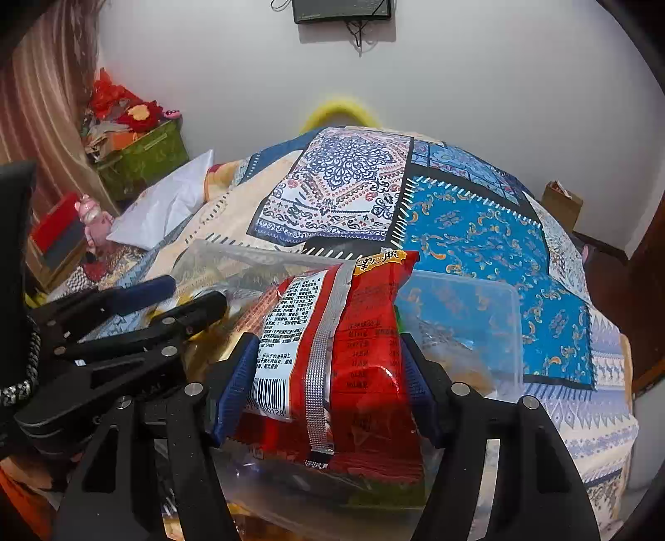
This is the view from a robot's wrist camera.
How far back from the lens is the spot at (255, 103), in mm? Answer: Approximately 1054 millimeters.
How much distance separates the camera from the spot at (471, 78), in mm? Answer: Approximately 701 millimeters.
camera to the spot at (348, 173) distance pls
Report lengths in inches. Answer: Approximately 13.3 inches.
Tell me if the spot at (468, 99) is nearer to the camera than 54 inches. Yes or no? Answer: Yes.
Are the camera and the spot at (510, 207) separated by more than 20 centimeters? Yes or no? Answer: Yes.
